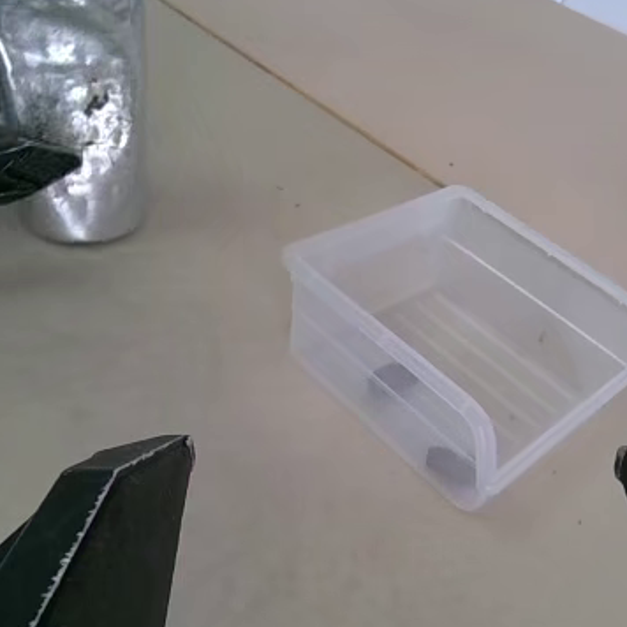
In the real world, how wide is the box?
Something like 0.110 metres.

